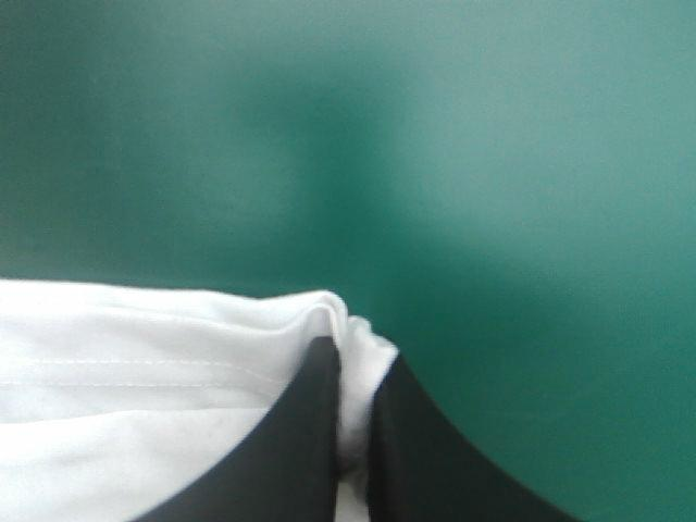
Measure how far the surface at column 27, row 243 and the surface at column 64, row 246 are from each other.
0.007 metres
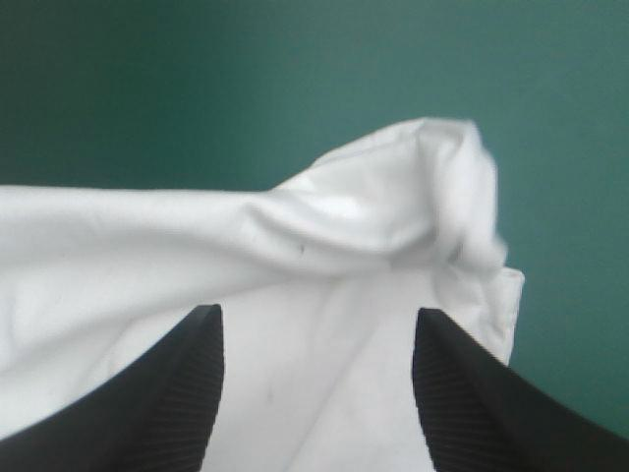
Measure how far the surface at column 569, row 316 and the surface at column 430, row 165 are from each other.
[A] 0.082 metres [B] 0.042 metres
[A]
